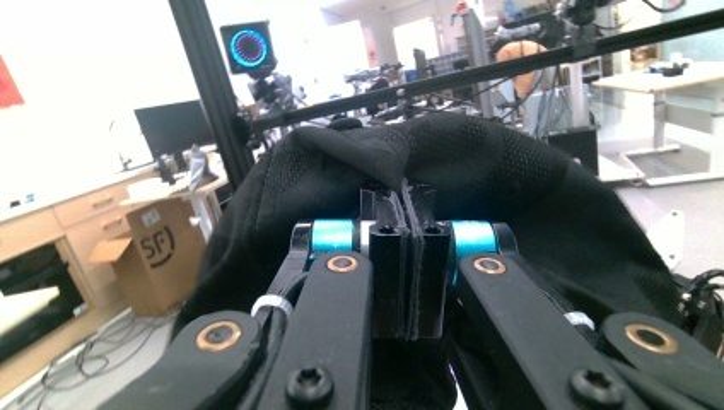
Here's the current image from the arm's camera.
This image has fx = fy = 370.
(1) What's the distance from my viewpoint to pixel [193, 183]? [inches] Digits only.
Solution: 69.7
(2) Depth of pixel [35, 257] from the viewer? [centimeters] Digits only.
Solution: 162.7
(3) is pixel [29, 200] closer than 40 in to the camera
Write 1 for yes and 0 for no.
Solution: 0
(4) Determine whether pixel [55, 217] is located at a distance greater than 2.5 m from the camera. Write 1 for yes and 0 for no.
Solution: 0
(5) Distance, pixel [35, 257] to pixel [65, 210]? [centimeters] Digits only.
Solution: 23.8
